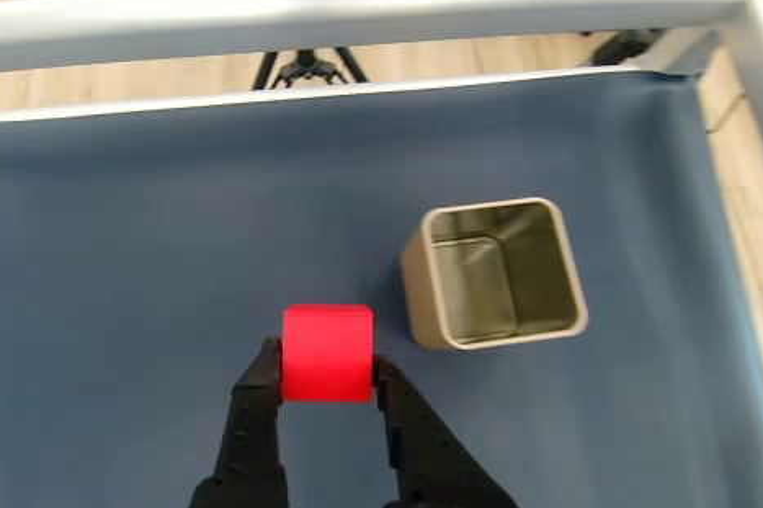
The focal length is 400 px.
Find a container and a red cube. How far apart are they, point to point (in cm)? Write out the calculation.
Container: at (495, 273), depth ≈ 28.8 cm
Red cube: at (325, 353), depth ≈ 14.0 cm
Gap across the image ≈ 11.9 cm
Depth gap = 28.8 − 14.0 = 14.8 cm
Straight-line distance = √(gap across the image² + depth gap²) = √(11.9² + 14.8²) = 19.0 cm
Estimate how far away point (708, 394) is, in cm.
27.5
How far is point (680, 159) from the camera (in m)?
0.304
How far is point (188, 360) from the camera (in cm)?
27.1
